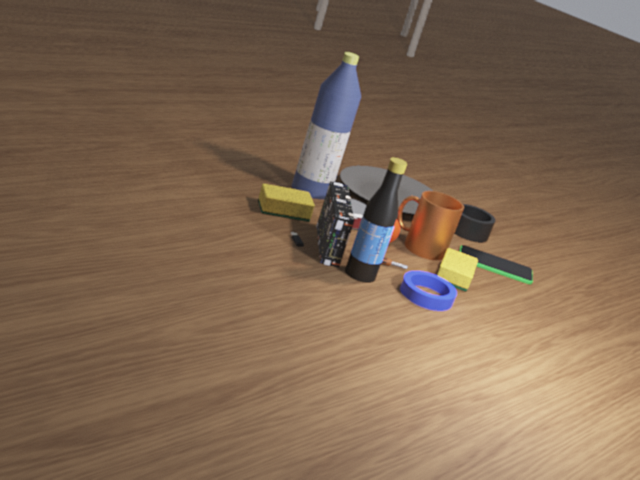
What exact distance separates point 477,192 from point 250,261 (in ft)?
2.898

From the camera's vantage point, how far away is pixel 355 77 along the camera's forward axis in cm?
187.0

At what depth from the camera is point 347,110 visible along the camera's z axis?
6.144 feet

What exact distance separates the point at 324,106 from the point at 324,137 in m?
0.065

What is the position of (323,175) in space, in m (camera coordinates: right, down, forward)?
(0.007, -0.137, 1.929)

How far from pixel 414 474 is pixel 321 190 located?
0.872m

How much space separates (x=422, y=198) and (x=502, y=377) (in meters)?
0.460

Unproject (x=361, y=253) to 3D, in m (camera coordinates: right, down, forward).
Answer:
(0.075, 0.024, 1.632)

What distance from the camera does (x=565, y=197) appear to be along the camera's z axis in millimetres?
2469

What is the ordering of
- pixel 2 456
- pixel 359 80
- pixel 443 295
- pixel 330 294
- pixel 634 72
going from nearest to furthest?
pixel 2 456, pixel 330 294, pixel 443 295, pixel 359 80, pixel 634 72

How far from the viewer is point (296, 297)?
153.1 centimetres

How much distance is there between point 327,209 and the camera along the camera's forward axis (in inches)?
68.30

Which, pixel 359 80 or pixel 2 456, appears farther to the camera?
pixel 359 80

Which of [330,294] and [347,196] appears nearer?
[330,294]

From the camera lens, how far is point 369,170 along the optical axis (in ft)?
7.075

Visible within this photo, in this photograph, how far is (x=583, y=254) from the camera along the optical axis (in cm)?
210.9

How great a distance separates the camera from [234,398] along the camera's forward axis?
1.226 meters

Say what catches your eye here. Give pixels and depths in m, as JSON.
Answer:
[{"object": "bottle", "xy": [328, 129], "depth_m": 1.885}, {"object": "sponge", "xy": [457, 269], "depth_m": 1.739}]
